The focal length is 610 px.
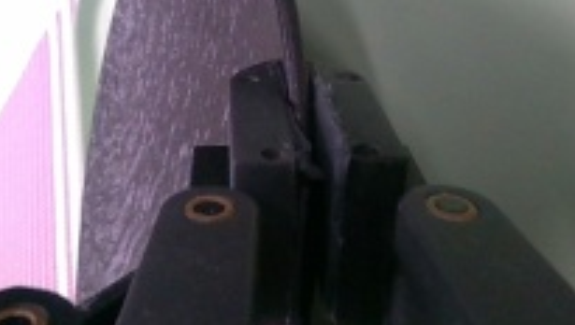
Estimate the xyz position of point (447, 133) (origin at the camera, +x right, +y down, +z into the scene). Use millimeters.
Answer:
(37, -7, 146)

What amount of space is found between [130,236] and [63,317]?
0.167 metres

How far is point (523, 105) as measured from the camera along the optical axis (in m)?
0.132

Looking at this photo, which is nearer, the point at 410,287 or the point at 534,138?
the point at 410,287

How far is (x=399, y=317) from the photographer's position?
0.273 ft

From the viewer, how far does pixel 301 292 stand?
91 mm

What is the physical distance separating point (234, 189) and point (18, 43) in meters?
0.459

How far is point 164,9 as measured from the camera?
0.675 feet

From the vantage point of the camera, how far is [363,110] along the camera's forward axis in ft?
0.313

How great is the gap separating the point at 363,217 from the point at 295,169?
0.011 metres

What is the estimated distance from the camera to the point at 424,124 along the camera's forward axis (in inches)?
5.94

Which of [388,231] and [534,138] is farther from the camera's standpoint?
[534,138]

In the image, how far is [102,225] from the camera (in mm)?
246

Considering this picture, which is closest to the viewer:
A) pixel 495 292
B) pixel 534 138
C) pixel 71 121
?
pixel 495 292

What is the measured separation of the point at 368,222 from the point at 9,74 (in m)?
0.476

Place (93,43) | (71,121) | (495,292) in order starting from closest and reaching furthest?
(495,292) < (93,43) < (71,121)

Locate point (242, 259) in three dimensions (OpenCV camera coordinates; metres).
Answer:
(-0.005, 0.010, 0.067)

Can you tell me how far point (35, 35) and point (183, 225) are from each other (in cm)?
41.8

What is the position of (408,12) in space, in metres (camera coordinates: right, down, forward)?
(0.031, -0.039, 0.158)

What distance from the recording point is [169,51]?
0.204 meters

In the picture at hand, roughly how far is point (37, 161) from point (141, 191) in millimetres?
217

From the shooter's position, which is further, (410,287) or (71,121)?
(71,121)

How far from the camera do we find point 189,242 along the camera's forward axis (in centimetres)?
6.9
